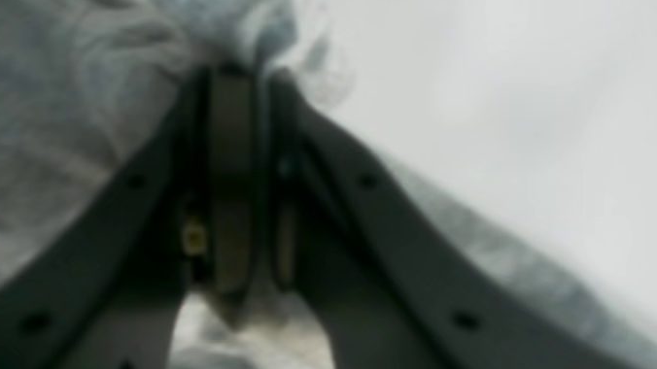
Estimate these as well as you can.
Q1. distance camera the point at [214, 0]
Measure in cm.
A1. I'd estimate 11.0 cm.

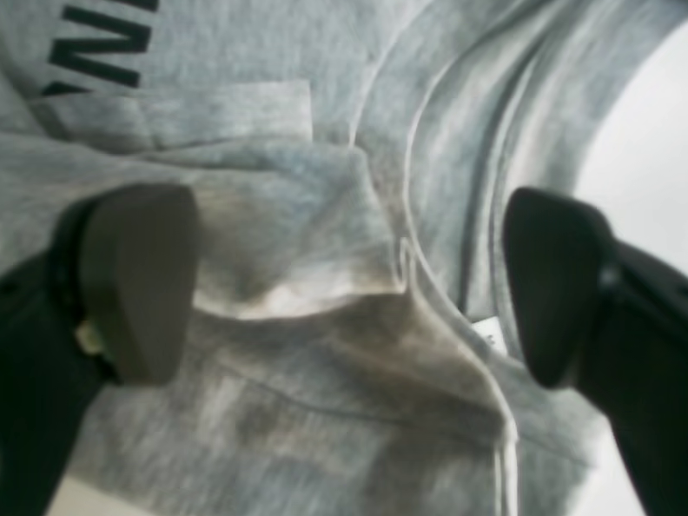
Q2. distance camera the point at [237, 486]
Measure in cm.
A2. I'd estimate 16.2 cm.

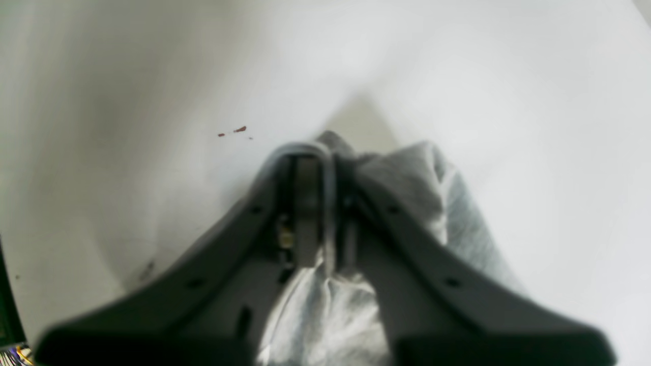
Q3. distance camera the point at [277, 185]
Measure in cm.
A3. I'd estimate 9.6 cm.

